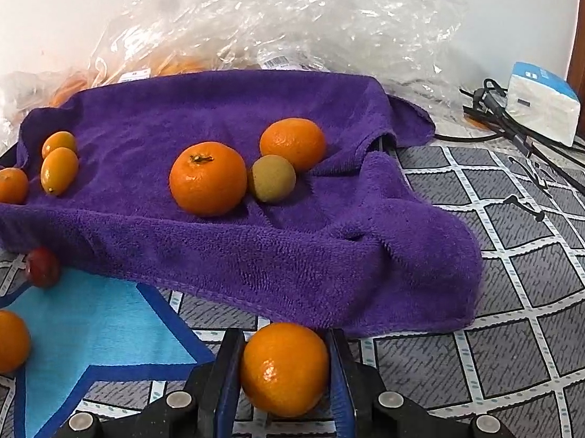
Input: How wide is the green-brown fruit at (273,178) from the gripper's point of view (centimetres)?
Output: Around 2.5 centimetres across.
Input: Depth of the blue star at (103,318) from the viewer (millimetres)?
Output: Looks like 141 millimetres.
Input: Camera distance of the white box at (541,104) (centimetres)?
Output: Depth: 24.0 centimetres.
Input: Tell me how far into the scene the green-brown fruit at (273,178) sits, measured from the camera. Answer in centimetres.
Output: Around 16.9 centimetres.
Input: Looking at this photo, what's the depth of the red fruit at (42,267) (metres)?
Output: About 0.147 metres from the camera.
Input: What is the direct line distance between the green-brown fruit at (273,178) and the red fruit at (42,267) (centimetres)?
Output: ~14.0 centimetres
